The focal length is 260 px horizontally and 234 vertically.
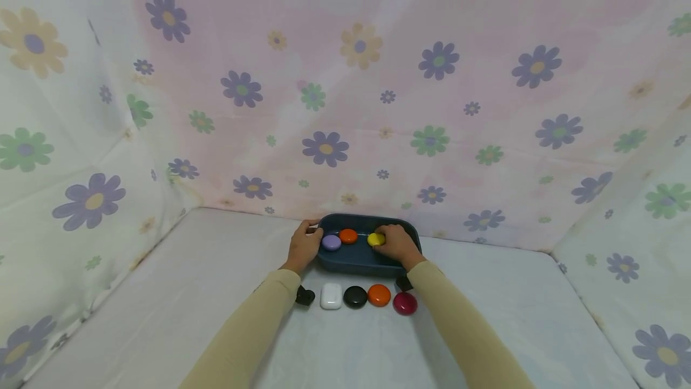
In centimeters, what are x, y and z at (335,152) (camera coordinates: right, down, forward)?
(-3.4, -10.0, 55.1)

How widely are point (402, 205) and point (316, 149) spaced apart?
26.9 cm

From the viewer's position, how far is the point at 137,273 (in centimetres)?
55.3

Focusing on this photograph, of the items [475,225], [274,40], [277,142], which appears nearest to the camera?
[274,40]

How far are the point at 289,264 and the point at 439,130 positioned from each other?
41.9 cm

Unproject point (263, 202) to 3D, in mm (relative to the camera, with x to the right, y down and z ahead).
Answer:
(-240, 25, 697)

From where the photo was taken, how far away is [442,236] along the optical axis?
0.708 m

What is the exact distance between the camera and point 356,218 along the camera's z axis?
68.4 cm

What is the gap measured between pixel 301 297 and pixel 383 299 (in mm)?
176

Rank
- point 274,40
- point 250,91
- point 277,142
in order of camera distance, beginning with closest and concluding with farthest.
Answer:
1. point 274,40
2. point 250,91
3. point 277,142

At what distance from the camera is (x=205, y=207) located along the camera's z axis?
2.440 ft

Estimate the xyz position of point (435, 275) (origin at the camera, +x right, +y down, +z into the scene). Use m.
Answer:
(0.151, 0.162, 0.465)

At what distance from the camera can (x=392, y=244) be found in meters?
0.595

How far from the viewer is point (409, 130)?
1.676 feet

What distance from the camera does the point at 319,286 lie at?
54.6 cm

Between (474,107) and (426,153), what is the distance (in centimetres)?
12.5

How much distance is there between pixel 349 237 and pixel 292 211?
0.177m

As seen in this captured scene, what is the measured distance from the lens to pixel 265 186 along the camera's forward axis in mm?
647

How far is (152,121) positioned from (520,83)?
2.233 feet

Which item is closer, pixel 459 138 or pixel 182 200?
pixel 459 138

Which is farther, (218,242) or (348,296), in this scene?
(218,242)

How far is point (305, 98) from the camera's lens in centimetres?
47.8

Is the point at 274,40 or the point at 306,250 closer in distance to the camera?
the point at 274,40
